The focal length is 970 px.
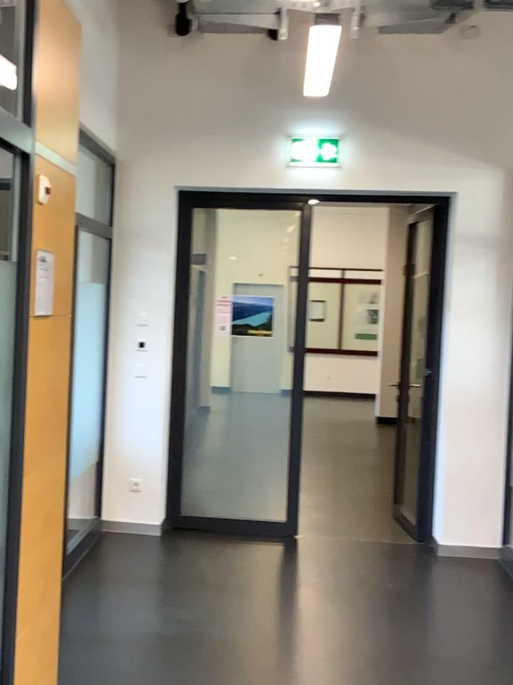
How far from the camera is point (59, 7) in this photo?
10.1ft

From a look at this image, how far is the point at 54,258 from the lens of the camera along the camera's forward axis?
3.10 m

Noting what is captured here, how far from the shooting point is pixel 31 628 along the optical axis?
302cm

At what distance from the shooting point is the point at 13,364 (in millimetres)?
2783

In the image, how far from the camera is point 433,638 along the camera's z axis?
192 inches
